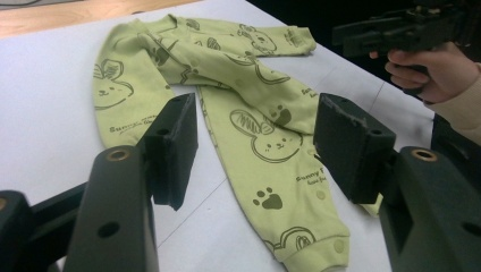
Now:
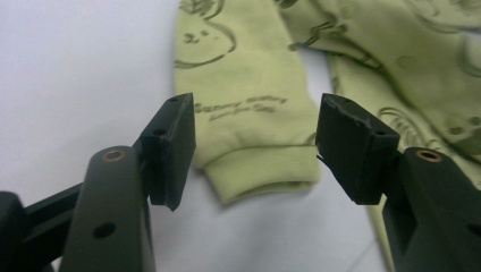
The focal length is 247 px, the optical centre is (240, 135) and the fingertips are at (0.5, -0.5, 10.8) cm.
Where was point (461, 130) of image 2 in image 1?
[276, 114]
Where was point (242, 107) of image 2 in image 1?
[137, 123]
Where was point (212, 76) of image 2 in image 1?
[120, 111]
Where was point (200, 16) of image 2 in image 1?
[108, 78]
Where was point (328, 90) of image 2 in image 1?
[198, 106]
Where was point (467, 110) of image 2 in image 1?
[275, 102]
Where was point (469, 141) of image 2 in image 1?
[279, 118]
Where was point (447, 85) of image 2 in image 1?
[260, 91]
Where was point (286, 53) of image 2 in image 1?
[164, 91]
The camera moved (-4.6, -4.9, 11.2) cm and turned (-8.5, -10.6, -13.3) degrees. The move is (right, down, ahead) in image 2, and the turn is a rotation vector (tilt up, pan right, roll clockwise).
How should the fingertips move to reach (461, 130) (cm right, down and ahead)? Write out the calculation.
Match in image 1: (276, 114)
Lens distortion: small
With the camera's turn undone = (276, 114) rotated by (8.5, 10.6, 13.3) degrees = (334, 90)
Disparity in x = 334 - 461 = -127 px
Pixels from centre = 334 - 240 = 94 px
Depth = (focal length * move right - pixels from centre * move ahead) / disparity = (247 * (-4.6) - 94 * 11.2) / (-127) = (-1136.2 - 1052.8) / (-127) = -2189 / (-127) = 17.2 cm
Right of the camera ~ 15.6 cm
Down from the camera ~ -0.4 cm
From the fingertips = (right, down, depth) - fingertips = (15.6, -0.4, 17.2) - (0.5, -0.5, 10.8) = (15.1, 0.1, 6.4) cm
Between the fingers? no
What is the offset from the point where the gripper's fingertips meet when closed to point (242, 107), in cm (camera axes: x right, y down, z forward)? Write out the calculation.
Match in image 1: (137, 123)
Lens distortion: small
With the camera's turn undone = (137, 123) rotated by (8.5, 10.6, 13.3) degrees = (195, 70)
Disparity in x = 195 - 242 = -47 px
Pixels from centre = 195 - 240 = -45 px
Depth = (focal length * move right - pixels from centre * move ahead) / disparity = (247 * (-4.6) - (-45) * 11.2) / (-47) = (-1136.2 - (-504)) / (-47) = -632.2 / (-47) = 13.5 cm
Right of the camera = (x - centre x) * depth / focal length = (242 - 240) * 13.5 / 247 = 0.1 cm
Down from the camera = (y - centre y) * depth / focal length = (107 - 135) * 13.5 / 247 = -1.5 cm
From the fingertips = (right, down, depth) - fingertips = (0.1, -1.5, 13.5) - (0.5, -0.5, 10.8) = (-0.4, -1.0, 2.7) cm
Between the fingers? no
